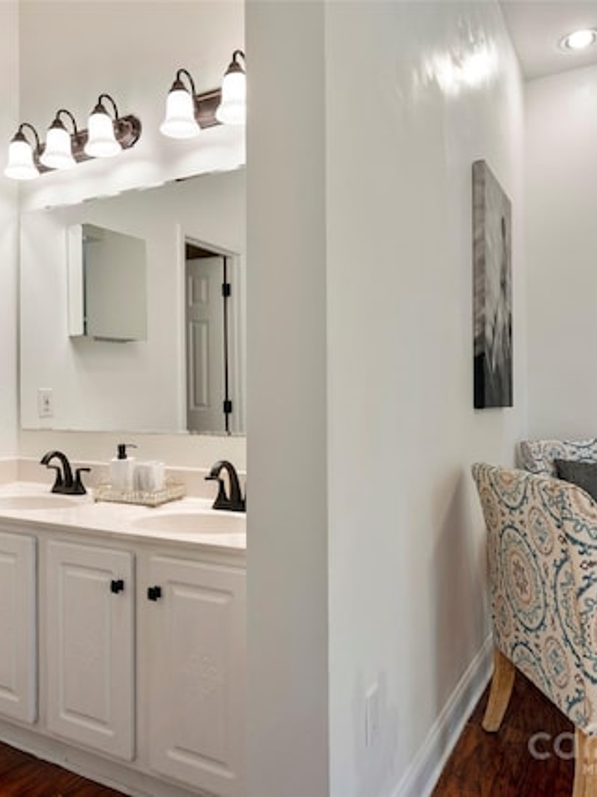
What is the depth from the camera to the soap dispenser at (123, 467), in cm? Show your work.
Opposite edges: (124, 442), (121, 491)
Actual span across the line of sight ≈ 17.3 cm
Span in the image = √((124 - 121)² + (491 - 442)²) = 49 px
Focal length ≈ 630 px
Distance from the camera = focal length · actual span / span in the image = 630 · 17.3 / 49 = 222.4 cm
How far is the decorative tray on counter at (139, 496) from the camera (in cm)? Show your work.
Opposite edges: (93, 496), (185, 493)
Actual span across the line of sight ≈ 32.1 cm
Span in the image = √((185 - 93)² + (496 - 493)²) = 92 px
Distance from the camera = focal length · actual span / span in the image = 630 · 32.1 / 92 = 219.8 cm
